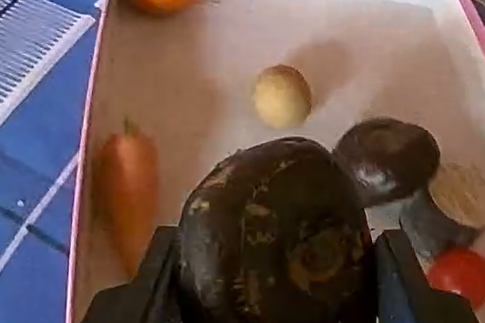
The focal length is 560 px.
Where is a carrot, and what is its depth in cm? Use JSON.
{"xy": [130, 189], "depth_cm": 18.5}
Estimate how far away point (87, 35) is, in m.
0.253
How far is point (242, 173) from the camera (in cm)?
10.6
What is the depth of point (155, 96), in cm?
23.6
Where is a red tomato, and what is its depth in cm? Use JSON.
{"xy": [462, 277], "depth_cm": 19.2}
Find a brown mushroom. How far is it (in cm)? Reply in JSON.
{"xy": [397, 166], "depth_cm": 20.4}
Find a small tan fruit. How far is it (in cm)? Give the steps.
Location: (280, 95)
Edge pixels: (252, 97), (312, 97)
Apparent size = 312 - 252 = 60 px
Physical size: about 2.5 cm
Depth = focal length * physical size / apparent size = 560 * 2.5 / 60 = 23.3 cm
